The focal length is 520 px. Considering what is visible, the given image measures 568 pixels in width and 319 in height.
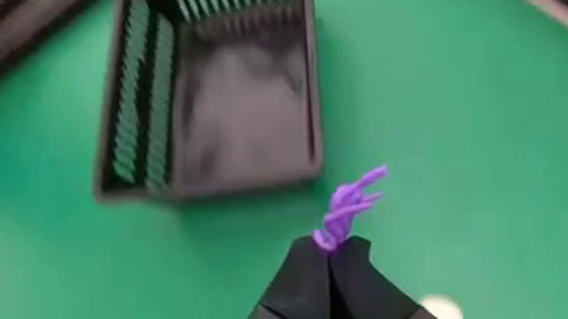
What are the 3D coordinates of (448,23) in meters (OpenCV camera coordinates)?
(0.096, -0.079, 0.306)

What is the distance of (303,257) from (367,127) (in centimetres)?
19.9

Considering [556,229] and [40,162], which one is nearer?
[556,229]

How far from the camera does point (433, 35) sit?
11.99 inches

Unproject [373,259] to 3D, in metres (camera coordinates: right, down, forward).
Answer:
(0.045, 0.050, 0.258)

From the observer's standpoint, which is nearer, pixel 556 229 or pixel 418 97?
pixel 556 229

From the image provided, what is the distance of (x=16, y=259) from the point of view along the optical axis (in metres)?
0.308

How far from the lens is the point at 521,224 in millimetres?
247

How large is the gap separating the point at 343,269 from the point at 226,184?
15.1cm

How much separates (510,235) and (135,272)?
194 mm

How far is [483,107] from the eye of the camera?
27.9 cm

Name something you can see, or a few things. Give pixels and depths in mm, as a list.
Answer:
- black bin [218,62]: 330 mm

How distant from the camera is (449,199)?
261 millimetres

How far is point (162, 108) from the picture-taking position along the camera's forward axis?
301 millimetres

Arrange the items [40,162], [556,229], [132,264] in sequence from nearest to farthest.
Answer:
[556,229], [132,264], [40,162]

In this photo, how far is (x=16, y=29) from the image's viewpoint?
0.371 metres

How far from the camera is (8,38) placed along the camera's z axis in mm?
367

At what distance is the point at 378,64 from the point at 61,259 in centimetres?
21.7
